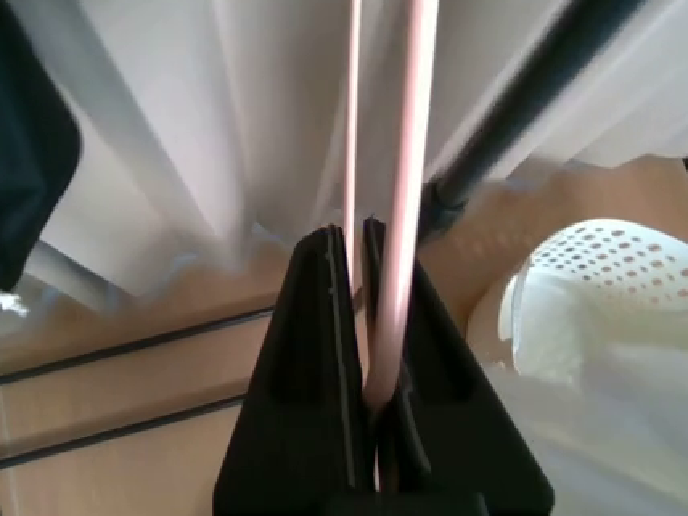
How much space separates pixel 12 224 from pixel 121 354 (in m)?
0.774

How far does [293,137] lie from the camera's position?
0.700 meters

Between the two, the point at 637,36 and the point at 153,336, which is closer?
the point at 637,36

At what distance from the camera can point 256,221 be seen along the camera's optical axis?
3.608 feet

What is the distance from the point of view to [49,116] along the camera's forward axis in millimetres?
392

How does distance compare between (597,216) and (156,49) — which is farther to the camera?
(597,216)

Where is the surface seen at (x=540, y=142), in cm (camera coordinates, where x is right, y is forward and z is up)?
(33.3, 92.1, 19.7)

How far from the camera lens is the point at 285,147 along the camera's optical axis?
734 millimetres

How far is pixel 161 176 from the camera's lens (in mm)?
644

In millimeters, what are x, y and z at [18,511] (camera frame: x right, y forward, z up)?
(-635, 973, -496)

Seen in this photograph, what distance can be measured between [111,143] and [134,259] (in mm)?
358

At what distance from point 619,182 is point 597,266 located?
34.6cm

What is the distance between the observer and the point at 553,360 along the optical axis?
115.0cm

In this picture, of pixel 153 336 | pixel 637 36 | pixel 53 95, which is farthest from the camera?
pixel 153 336

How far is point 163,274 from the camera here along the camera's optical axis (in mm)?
1075

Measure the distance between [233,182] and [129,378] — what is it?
0.519 metres

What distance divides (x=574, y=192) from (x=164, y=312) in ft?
3.287

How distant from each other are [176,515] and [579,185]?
117.3 centimetres

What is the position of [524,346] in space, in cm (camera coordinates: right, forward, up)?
(38.6, 115.5, -19.0)

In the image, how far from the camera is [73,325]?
1.085m

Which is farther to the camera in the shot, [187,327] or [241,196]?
[187,327]

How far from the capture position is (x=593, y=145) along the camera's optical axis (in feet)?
3.721

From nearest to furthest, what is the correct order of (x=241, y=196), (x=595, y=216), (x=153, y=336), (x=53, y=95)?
(x=53, y=95)
(x=241, y=196)
(x=153, y=336)
(x=595, y=216)
